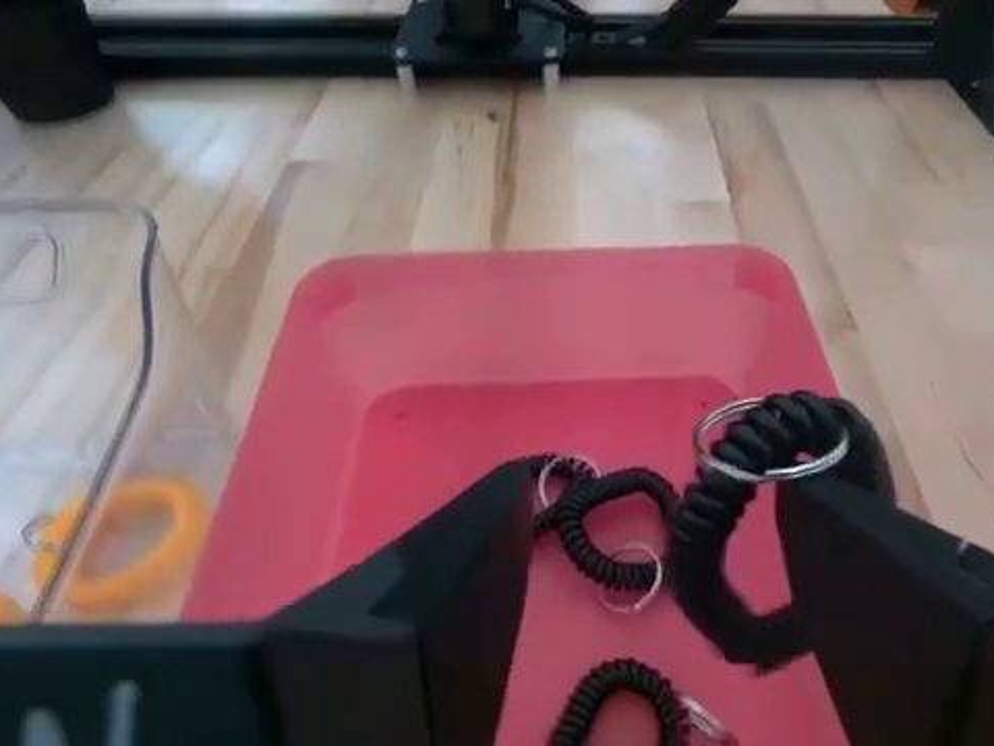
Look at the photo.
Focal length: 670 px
Operator: If the camera were pointing due south, would the orange keychain at (106, 593) be east or west of the black coil at (622, 674)?
Robot: East
Operator: If the black coil at (622, 674) is towed to the left on screen, is it being pulled toward the orange keychain at (106, 593)?
Robot: Yes
